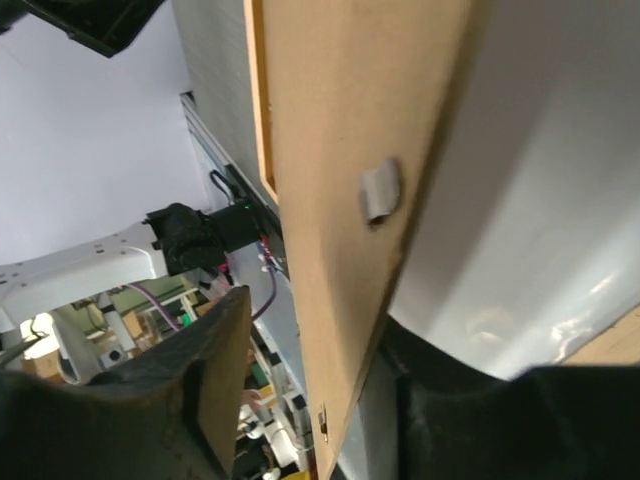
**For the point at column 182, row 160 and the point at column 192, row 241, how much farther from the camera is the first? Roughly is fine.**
31 cm

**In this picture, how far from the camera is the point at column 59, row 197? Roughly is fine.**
77 cm

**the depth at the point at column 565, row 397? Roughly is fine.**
3 cm

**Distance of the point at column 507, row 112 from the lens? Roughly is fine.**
19 cm

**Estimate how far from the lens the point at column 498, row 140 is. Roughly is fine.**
20 cm

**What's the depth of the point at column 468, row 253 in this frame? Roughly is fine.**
25 cm

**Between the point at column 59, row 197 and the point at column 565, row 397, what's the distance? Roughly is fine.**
89 cm

